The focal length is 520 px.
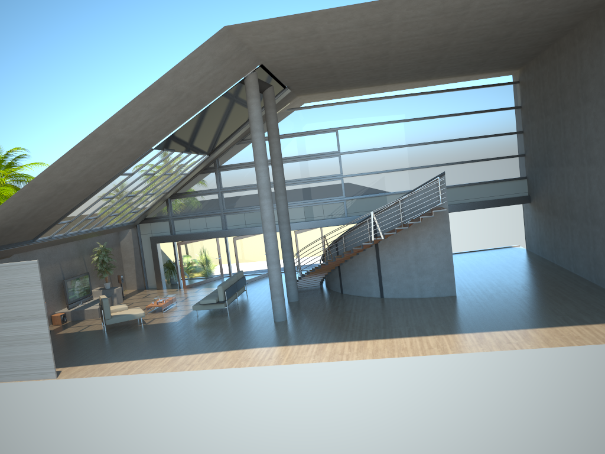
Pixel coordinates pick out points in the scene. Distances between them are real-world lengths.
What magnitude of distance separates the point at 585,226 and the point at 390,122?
26.4 feet

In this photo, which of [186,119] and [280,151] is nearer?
[186,119]

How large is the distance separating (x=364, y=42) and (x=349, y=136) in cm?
724

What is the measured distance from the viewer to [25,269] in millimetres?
11859

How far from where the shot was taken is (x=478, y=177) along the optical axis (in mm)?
20621

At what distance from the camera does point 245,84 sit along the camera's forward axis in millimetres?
14304

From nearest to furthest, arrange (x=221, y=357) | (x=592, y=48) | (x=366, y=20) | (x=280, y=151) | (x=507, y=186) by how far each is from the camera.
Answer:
(x=366, y=20)
(x=221, y=357)
(x=592, y=48)
(x=280, y=151)
(x=507, y=186)

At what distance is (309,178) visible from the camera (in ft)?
67.6

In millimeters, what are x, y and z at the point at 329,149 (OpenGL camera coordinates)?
(1073, 3010, -20455)

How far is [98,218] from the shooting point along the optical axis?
17956 mm

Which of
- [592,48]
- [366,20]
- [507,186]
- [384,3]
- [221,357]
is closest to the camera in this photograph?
[384,3]

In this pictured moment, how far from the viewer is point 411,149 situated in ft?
67.0

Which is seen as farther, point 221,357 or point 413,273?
point 413,273

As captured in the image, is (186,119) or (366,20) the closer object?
(366,20)

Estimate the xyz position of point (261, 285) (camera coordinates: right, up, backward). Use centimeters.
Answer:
(-162, -229, -2062)

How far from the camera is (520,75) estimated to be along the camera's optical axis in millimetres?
20065

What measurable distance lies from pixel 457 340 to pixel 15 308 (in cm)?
1000

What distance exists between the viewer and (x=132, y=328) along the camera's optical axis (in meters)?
16.0

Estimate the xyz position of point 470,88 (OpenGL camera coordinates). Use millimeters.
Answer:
(6491, 5327, -20233)

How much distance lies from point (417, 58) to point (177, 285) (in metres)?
13.6

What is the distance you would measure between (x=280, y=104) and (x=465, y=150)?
7390 mm

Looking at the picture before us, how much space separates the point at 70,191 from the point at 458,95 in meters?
14.4

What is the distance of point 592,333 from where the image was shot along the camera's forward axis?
35.7ft
